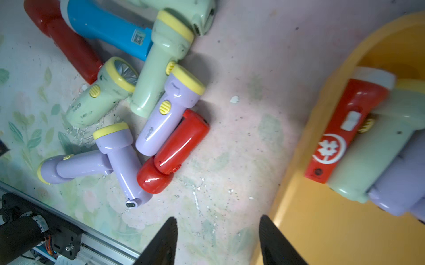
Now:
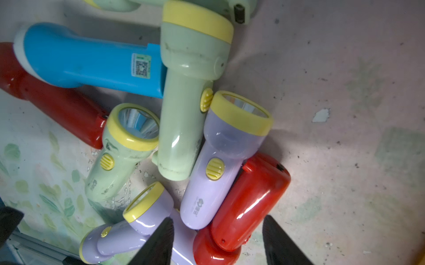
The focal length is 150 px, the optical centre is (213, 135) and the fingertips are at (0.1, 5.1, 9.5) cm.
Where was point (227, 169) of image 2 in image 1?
[172, 110]
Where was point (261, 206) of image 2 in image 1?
[188, 139]
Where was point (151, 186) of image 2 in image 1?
[120, 123]
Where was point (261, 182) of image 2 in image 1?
[192, 124]
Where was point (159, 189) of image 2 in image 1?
[125, 125]
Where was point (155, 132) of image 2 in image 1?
[134, 82]
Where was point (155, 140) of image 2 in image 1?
[133, 85]
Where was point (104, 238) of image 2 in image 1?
[65, 161]
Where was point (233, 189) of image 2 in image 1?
[175, 130]
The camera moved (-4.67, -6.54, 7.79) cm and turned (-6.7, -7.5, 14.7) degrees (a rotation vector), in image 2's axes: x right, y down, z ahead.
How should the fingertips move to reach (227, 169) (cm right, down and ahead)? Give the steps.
In image 1: (172, 110)
Lens distortion: small
Without the rotation = (172, 110) rotated by (6.7, 7.5, -14.7) degrees = (184, 102)
Disparity in y = 102 - 169 = -67 px
Pixels from centre = 102 - 135 = -33 px
Depth = (focal length * move down - pixels from centre * move ahead) / disparity = (150 * (-6.54) - (-33) * 7.79) / (-67) = (-981 - (-257.07)) / (-67) = -723.93 / (-67) = 10.8 cm
Right of the camera = (x - centre x) * depth / focal length = (227 - 213) * 10.8 / 150 = 1.0 cm
Down from the camera = (y - centre y) * depth / focal length = (169 - 135) * 10.8 / 150 = 2.4 cm
Offset = (right, down, depth) - fingertips = (1.0, 2.4, 10.8) - (0.1, 5.1, 9.5) = (0.9, -2.7, 1.3) cm
Between the fingers? no
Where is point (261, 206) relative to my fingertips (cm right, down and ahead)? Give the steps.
In image 1: (188, 139)
Lens distortion: small
Without the rotation = (188, 139) rotated by (6.7, 7.5, -14.7) degrees = (207, 125)
Disparity in y = 125 - 206 = -81 px
Pixels from centre = 125 - 135 = -10 px
Depth = (focal length * move down - pixels from centre * move ahead) / disparity = (150 * (-6.54) - (-10) * 7.79) / (-81) = (-981 - (-77.9)) / (-81) = -903.1 / (-81) = 11.1 cm
Right of the camera: about 3.6 cm
Down from the camera: about 4.9 cm
Offset = (right, down, depth) - fingertips = (3.6, 4.9, 11.1) - (0.1, 5.1, 9.5) = (3.5, -0.2, 1.6) cm
Between the fingers? no
